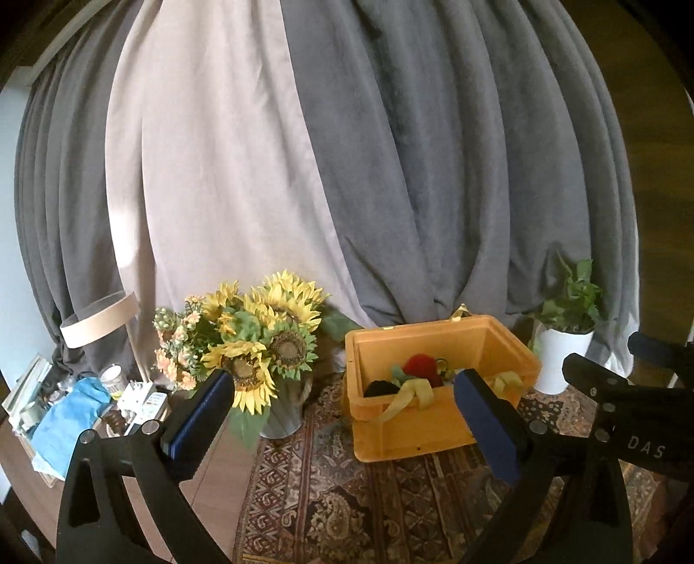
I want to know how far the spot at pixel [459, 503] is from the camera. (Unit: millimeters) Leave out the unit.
258
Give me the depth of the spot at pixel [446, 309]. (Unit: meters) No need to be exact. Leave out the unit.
0.52
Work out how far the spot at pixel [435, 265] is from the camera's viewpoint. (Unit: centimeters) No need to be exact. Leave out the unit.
47
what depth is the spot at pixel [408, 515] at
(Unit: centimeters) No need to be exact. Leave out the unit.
26
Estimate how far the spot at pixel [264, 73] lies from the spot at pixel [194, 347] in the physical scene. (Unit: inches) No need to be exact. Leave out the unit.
18
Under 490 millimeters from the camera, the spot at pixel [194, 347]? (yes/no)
yes
